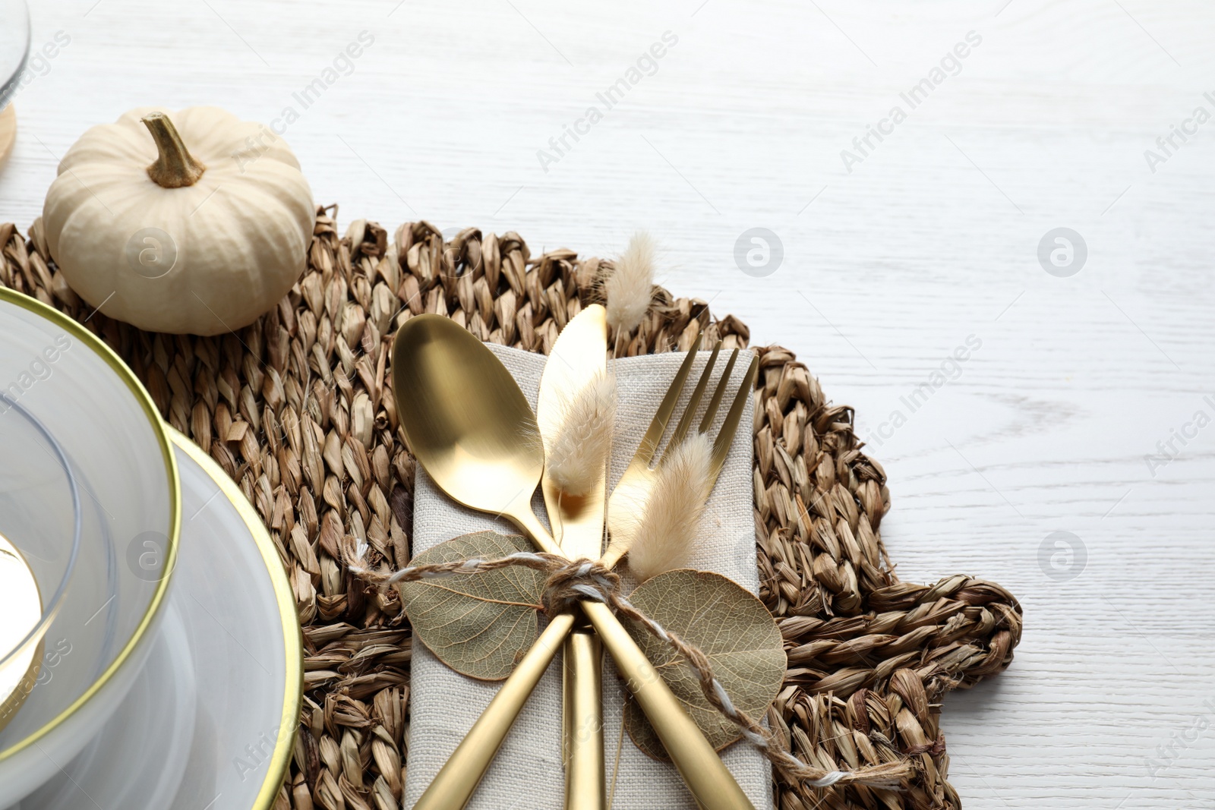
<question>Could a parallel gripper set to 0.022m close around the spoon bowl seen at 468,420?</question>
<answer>no</answer>
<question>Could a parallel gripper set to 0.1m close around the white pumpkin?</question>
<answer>yes</answer>
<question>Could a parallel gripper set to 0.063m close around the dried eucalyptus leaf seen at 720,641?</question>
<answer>yes</answer>
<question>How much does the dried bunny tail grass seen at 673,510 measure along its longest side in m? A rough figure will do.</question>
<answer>0.04m</answer>
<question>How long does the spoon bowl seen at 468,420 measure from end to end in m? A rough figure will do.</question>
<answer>0.08m</answer>
